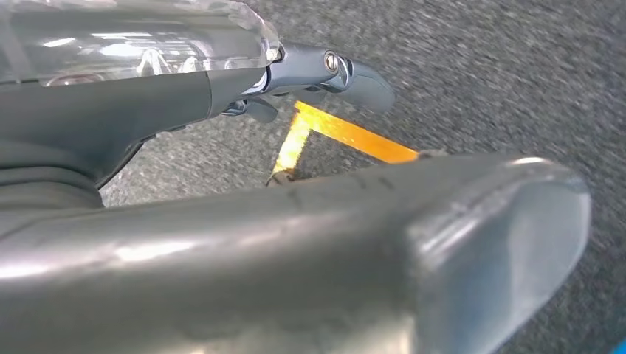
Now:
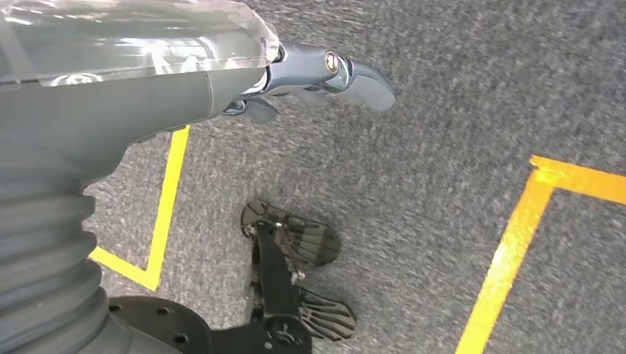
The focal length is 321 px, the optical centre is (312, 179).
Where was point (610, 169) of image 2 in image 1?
out of view
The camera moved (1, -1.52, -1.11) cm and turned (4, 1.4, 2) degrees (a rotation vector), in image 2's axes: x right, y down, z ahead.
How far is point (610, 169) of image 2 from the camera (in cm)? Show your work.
In image 1: out of view, so can't triangulate
Depth by eye: about 32.0 cm
